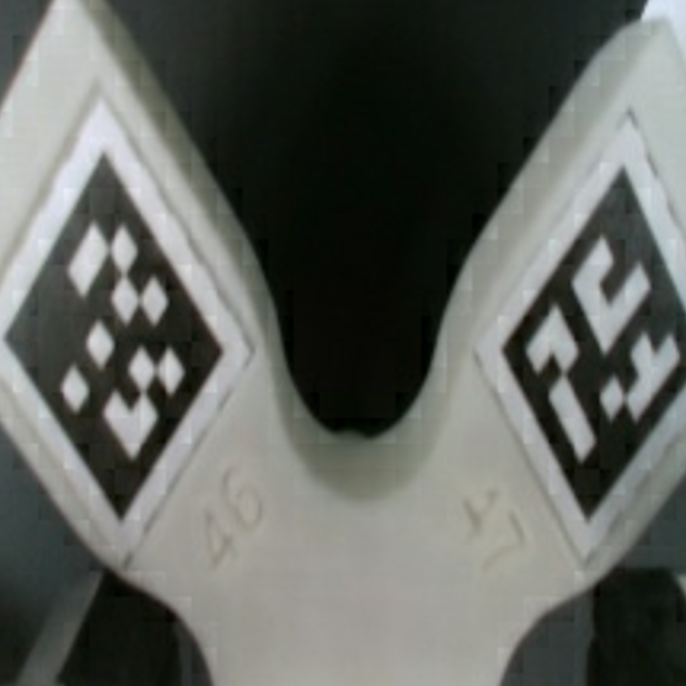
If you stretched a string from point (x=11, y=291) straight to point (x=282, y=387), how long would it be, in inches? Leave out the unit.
1.4
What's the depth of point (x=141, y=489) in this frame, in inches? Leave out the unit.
2.7
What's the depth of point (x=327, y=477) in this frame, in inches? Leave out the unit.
2.4
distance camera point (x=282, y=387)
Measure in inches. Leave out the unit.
2.5
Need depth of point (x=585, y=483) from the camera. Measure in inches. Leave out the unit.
2.7
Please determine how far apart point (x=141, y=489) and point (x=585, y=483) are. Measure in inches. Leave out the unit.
2.4
